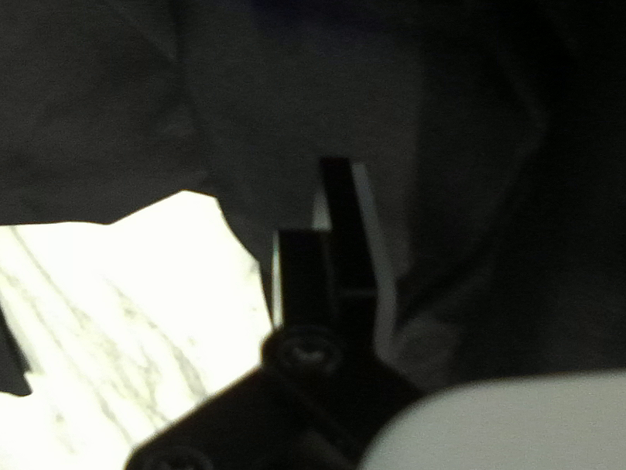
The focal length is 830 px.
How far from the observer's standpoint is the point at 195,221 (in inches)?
10.80

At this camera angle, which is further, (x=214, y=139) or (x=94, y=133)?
(x=94, y=133)

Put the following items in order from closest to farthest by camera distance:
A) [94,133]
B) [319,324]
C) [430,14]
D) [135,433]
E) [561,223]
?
[319,324] → [561,223] → [430,14] → [94,133] → [135,433]

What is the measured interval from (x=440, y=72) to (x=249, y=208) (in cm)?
6.0

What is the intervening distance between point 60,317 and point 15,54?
0.383 feet

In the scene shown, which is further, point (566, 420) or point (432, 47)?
point (432, 47)

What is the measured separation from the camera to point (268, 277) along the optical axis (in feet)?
0.797

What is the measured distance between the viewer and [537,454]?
7.8 cm

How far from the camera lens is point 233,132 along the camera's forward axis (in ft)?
0.648

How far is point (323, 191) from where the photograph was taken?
0.135 metres

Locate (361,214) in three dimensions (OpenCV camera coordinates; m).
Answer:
(0.007, -0.003, 0.130)

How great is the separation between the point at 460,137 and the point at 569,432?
4.29 inches

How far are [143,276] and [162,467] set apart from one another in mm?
207

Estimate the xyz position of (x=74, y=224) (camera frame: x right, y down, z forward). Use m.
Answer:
(-0.084, -0.003, 0.295)

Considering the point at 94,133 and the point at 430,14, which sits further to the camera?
the point at 94,133

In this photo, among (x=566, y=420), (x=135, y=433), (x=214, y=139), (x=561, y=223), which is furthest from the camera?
(x=135, y=433)

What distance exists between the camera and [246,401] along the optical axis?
10.7 centimetres

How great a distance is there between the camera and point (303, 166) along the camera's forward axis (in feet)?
0.642

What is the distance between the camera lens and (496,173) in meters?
0.186

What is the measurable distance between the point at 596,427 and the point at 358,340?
0.122 feet

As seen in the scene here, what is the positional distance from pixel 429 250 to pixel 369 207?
0.232 ft

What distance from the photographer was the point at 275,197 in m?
0.204

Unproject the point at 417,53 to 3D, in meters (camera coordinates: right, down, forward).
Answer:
(0.021, -0.037, 0.174)
